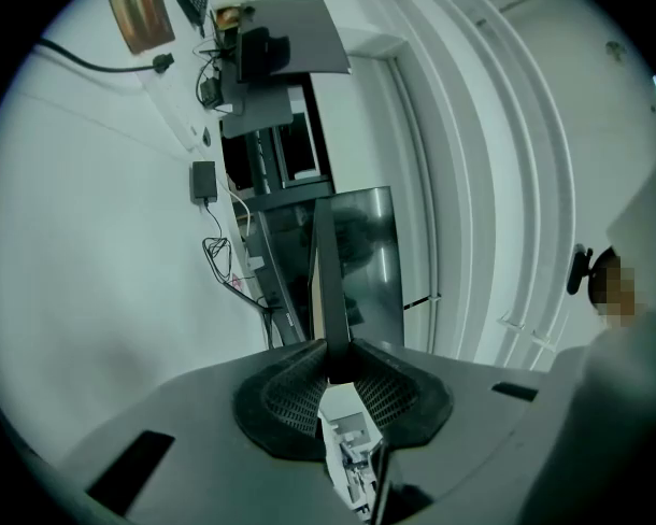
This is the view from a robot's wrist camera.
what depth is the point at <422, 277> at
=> About 0.972 meters.
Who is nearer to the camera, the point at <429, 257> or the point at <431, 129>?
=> The point at <431, 129>.
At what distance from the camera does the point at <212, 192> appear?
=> About 0.273 meters.
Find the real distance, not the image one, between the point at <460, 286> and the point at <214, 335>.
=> About 1.157 meters.
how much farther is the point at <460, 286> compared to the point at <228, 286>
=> About 0.461 meters.
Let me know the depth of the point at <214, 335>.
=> About 0.247 meters.
